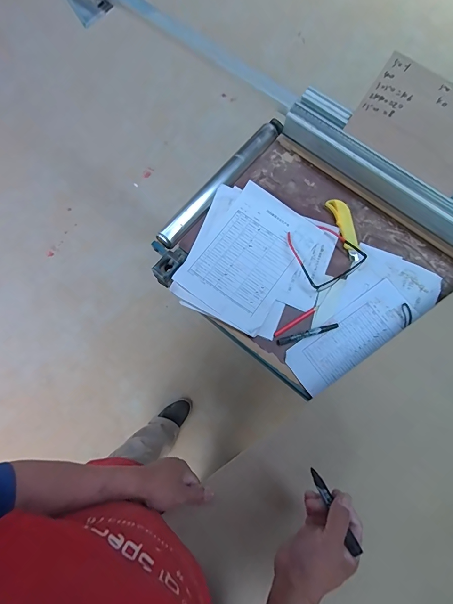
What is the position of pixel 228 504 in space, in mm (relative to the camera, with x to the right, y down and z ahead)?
(4, 405, 667)

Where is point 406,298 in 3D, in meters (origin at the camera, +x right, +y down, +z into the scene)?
(0.395, -0.008, 0.730)

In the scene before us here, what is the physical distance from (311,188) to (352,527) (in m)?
0.68

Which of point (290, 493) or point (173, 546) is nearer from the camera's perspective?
point (173, 546)

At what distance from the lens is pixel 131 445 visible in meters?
1.01

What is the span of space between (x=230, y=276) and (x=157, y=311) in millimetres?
940

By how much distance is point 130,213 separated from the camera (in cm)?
176.5

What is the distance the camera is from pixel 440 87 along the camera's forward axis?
0.65 m

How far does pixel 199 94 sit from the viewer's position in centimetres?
200.0

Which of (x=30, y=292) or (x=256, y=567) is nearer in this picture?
(x=256, y=567)

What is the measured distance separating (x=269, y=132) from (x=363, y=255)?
1.264 ft

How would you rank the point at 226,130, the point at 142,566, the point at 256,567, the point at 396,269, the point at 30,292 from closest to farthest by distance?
the point at 142,566 < the point at 256,567 < the point at 396,269 < the point at 30,292 < the point at 226,130

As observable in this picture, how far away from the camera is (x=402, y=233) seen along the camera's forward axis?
773 millimetres

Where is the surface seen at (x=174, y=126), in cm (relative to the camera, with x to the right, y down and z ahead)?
(-30.4, -102.1, 194.2)

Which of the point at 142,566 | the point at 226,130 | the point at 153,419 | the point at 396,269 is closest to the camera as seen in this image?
the point at 142,566

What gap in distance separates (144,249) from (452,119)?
134.4 cm

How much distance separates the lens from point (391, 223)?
0.78 meters

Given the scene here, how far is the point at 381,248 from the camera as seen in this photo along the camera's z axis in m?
0.76

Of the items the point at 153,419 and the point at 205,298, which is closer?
the point at 205,298

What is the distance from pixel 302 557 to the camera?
432 mm

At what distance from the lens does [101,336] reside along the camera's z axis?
62.52 inches

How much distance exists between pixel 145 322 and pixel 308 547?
1.29 metres

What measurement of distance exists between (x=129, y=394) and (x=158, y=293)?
48.4cm
